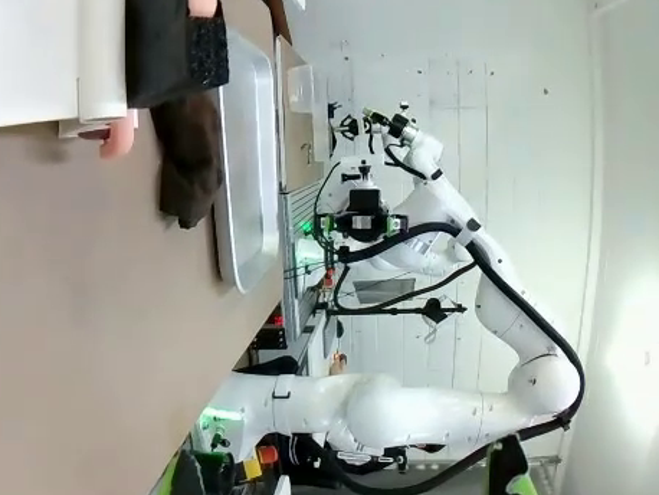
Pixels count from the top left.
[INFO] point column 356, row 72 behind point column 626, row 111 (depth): 678 mm.
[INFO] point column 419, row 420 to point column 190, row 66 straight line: 789 mm.
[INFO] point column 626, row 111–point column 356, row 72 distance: 1871 mm.
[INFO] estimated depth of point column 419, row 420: 870 mm.
